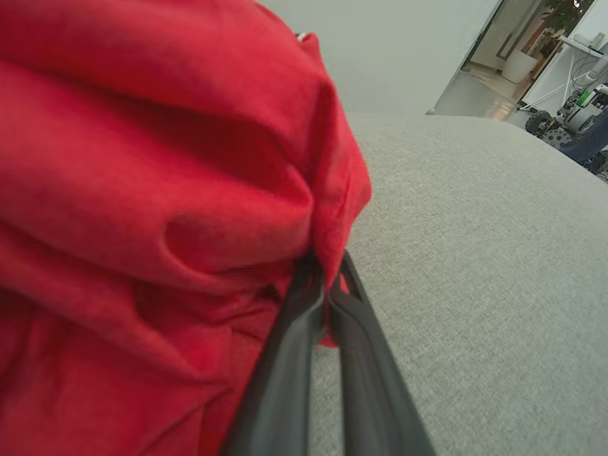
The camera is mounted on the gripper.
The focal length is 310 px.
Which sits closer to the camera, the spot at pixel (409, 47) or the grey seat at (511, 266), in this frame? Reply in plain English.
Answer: The grey seat at (511, 266), by the look of it.
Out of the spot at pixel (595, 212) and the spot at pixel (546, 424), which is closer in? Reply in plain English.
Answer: The spot at pixel (546, 424) is closer.
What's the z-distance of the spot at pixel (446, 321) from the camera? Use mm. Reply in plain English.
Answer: About 187 mm.
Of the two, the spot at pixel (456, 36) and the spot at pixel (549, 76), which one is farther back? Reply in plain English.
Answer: The farther one is the spot at pixel (549, 76).
